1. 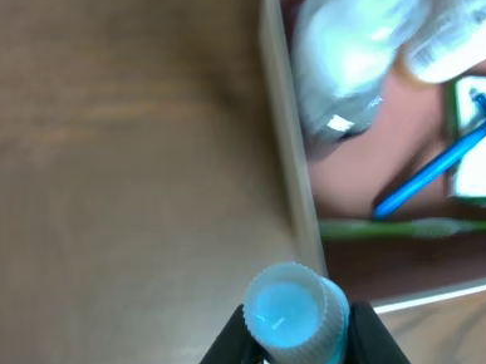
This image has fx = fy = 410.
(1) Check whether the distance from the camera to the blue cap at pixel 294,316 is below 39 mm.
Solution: No
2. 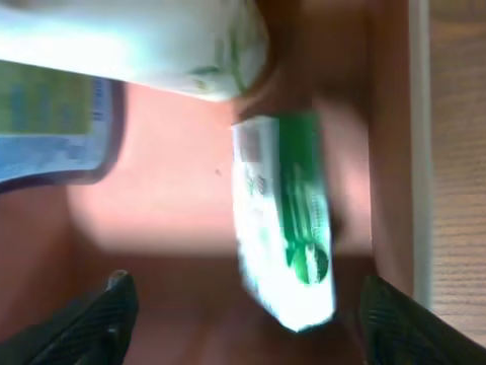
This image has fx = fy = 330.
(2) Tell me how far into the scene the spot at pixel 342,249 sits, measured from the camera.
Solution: Along the camera's viewing axis, the spot at pixel 342,249 is 180 mm out.
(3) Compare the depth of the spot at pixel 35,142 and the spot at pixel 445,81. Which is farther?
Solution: Ranking the spot at pixel 35,142 and the spot at pixel 445,81 by depth, the farther comes out as the spot at pixel 445,81.
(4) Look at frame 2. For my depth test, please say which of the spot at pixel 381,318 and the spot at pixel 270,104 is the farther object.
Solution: For the spot at pixel 381,318 versus the spot at pixel 270,104, the deeper object is the spot at pixel 270,104.
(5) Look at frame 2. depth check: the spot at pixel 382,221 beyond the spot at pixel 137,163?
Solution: No
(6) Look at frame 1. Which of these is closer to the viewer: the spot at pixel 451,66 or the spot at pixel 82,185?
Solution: For the spot at pixel 451,66 versus the spot at pixel 82,185, closer to the camera is the spot at pixel 451,66.
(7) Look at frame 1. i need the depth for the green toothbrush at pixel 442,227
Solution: From where the picture was taken, the green toothbrush at pixel 442,227 is about 289 mm away.
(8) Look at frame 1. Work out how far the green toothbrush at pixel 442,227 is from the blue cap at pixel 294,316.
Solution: A straight line from the green toothbrush at pixel 442,227 to the blue cap at pixel 294,316 would be 260 mm long.
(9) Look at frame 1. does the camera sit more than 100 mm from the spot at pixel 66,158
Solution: Yes
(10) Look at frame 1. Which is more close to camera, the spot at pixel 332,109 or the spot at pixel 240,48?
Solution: Measured from the camera, the closer of the spot at pixel 332,109 and the spot at pixel 240,48 is the spot at pixel 332,109.
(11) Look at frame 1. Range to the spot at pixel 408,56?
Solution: Relative to the camera, the spot at pixel 408,56 sits at a depth of 270 mm.
